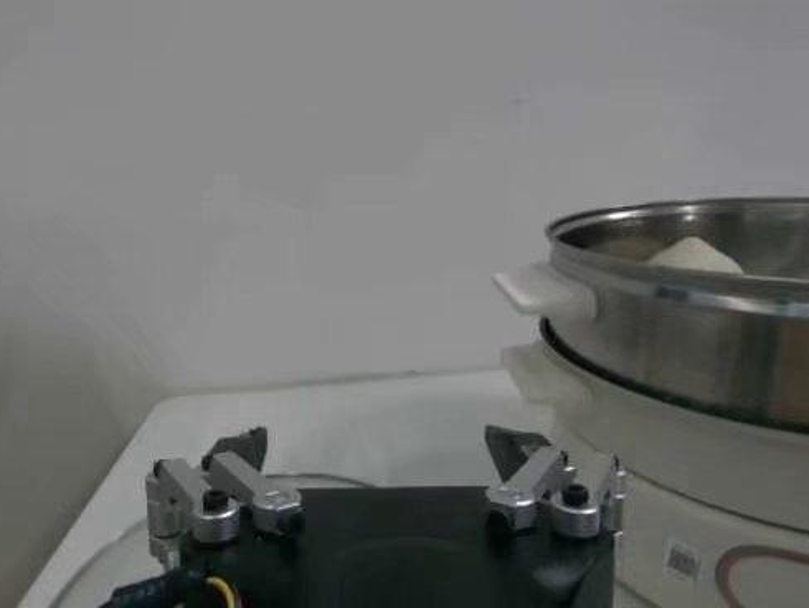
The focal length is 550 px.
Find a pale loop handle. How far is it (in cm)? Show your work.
Location: (545, 294)
Edge pixels: (502, 291), (593, 291)
Size in pixels = 593 - 502 = 91 px
Actual size: about 5.4 cm
Distance from the camera = focal length * actual size / size in pixels = 550 * 5.4 / 91 = 32.6 cm
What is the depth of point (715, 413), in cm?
26.0
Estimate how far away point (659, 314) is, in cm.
27.5
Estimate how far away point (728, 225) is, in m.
0.460
